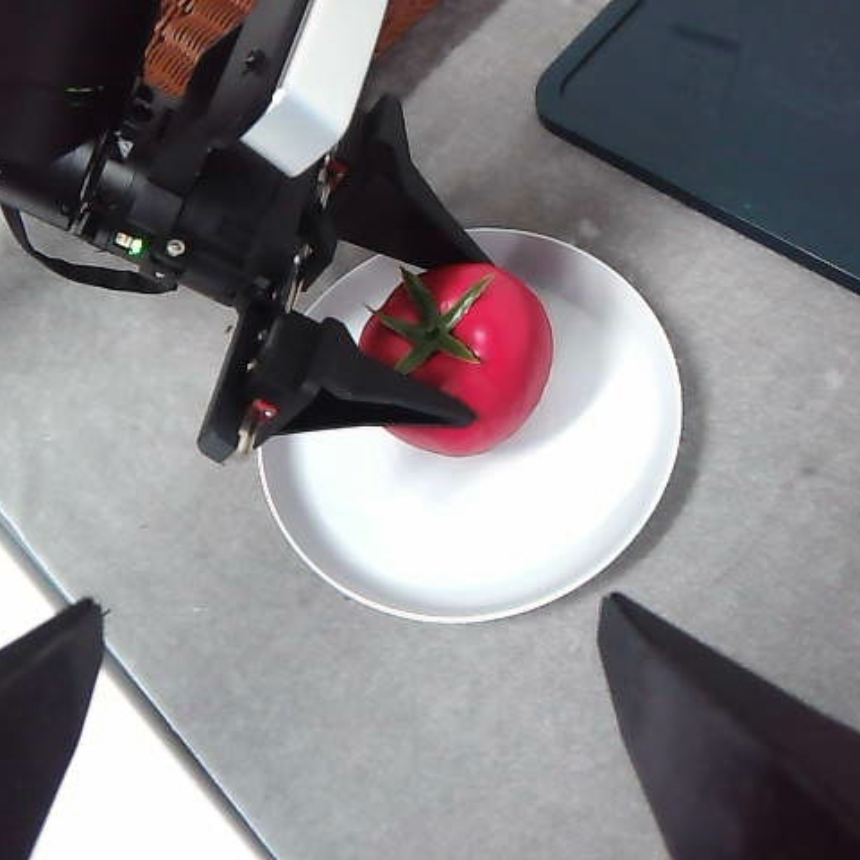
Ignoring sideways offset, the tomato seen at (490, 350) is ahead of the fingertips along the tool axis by 19.1 cm.
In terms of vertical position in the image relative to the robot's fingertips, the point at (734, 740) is further down.
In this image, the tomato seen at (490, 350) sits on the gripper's right.
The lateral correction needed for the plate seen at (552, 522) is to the right.
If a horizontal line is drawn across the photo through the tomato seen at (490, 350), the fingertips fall below it.
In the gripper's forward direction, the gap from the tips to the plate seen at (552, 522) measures 19.6 cm.
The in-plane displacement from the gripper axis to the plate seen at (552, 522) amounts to 8.4 cm right and 8.7 cm down.
